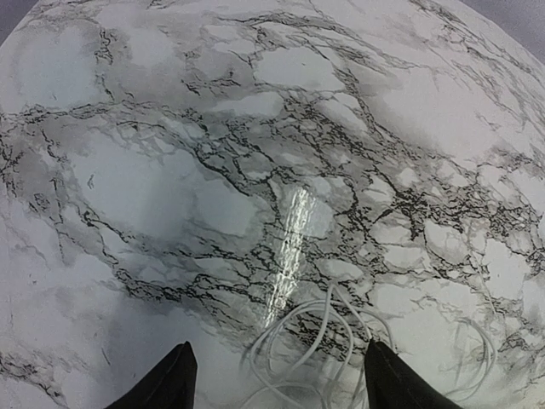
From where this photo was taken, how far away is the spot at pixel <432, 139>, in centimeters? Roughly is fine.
Somewhere near 18 cm.
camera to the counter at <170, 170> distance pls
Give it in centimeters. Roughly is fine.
Depth: 14 cm.
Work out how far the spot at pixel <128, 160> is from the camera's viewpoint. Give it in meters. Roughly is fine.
0.14 m or so.
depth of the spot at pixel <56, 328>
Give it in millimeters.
The spot at pixel <56, 328> sits about 112 mm away.
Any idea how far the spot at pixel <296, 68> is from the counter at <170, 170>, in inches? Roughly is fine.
approx 4 in
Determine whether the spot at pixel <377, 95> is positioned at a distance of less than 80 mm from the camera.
No.
